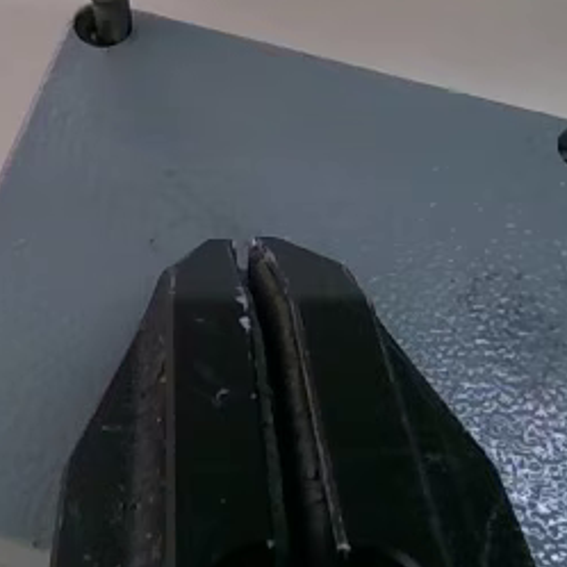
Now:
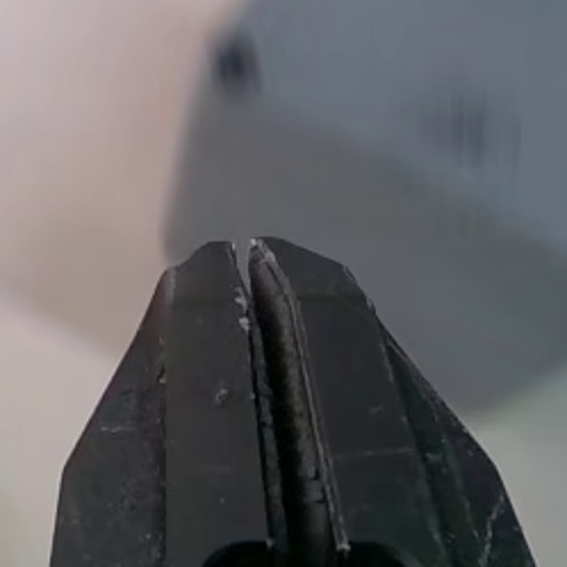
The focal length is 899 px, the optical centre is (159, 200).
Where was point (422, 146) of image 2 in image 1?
hidden
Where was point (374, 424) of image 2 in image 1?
on the gripper
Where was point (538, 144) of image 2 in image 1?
hidden
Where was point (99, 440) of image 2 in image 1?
on the gripper
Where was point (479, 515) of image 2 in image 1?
on the gripper
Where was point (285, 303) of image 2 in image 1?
on the gripper
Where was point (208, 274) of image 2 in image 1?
on the gripper
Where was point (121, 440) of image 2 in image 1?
on the gripper
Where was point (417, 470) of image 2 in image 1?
on the gripper
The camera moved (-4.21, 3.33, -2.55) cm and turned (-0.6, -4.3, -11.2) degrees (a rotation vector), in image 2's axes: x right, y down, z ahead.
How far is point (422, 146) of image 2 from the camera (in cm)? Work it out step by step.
Match in image 1: hidden, so can't triangulate
Estimated depth ≈ 12.2 cm
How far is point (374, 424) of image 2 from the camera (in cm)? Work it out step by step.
Match in image 1: it moves with the camera, so can't triangulate
Estimated depth ≈ 6.4 cm
